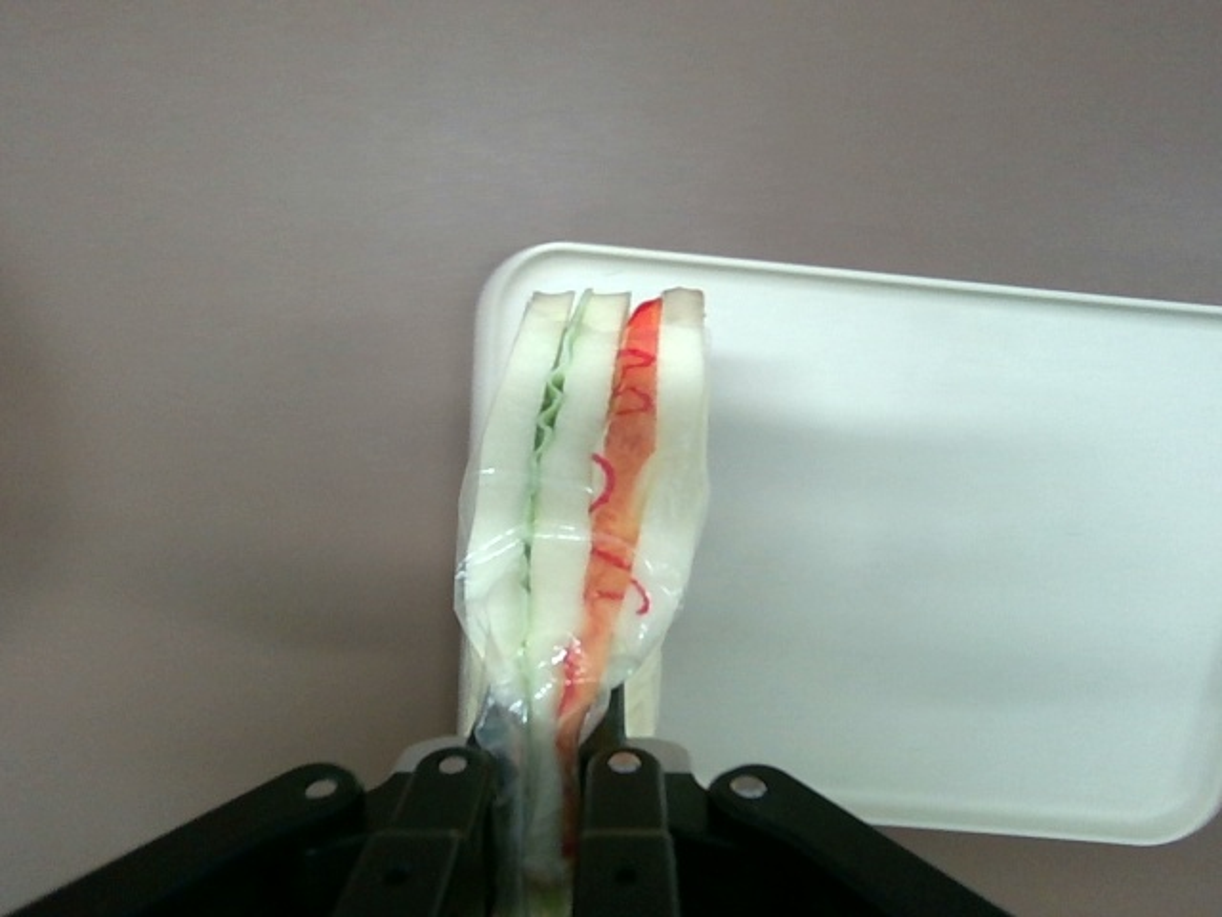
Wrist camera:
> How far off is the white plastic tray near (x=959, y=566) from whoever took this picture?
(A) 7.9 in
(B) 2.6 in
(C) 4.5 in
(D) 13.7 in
(D) 13.7 in
